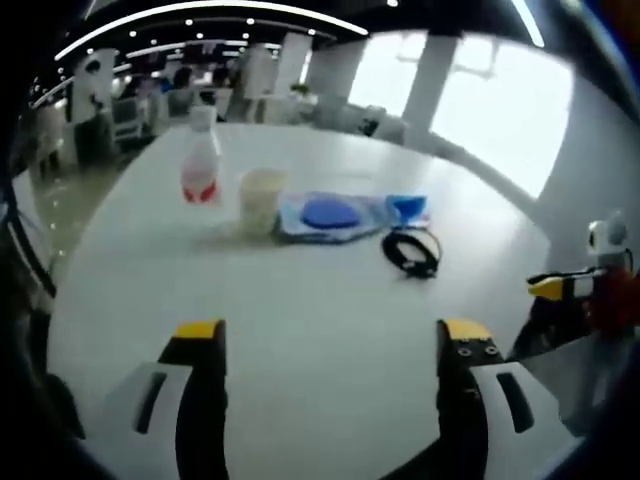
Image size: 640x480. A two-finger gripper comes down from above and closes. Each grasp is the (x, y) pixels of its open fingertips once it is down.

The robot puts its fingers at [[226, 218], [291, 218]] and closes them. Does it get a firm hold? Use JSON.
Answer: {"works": false, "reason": "misses"}

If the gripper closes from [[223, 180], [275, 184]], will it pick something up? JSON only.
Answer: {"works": false, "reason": "slips"}

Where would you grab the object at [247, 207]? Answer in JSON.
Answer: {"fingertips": [[232, 195], [289, 199]]}

